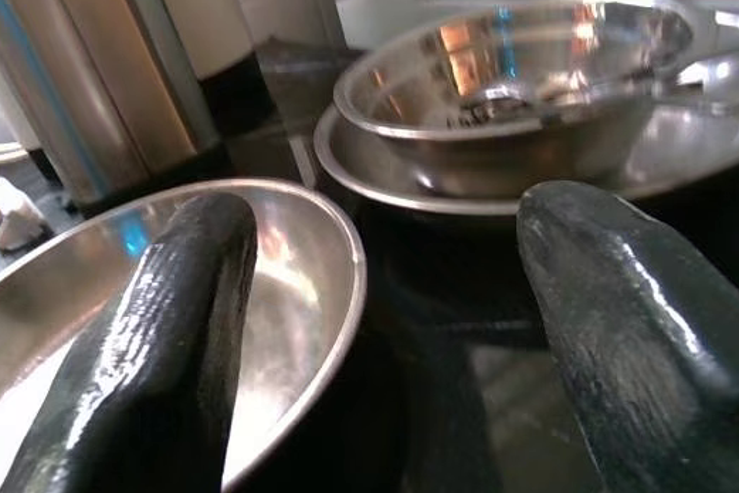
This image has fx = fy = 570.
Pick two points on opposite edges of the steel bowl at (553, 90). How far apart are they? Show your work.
True span ~ 11.9 cm
Edge pixels: (374, 134), (716, 51)
Apparent span = sqrt((716 - 374)**2 + (134 - 51)**2) = 352 px
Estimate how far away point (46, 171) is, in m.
0.417
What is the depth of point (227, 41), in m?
0.466
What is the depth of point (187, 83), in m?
0.368
